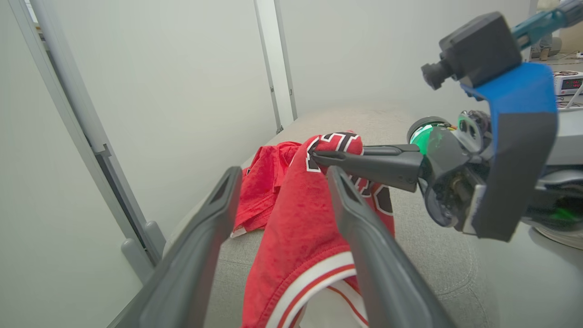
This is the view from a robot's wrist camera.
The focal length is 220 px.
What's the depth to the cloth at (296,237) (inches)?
Depth: 6.5 in.

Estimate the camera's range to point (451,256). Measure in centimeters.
Looks like 28.0 cm.

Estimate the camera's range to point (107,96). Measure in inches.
It's about 22.2 in away.

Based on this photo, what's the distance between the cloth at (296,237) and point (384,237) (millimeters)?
That's roughly 109 mm.

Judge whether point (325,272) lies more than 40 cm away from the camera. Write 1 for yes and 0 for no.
0

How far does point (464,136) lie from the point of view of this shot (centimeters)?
It's about 14.4 cm away.

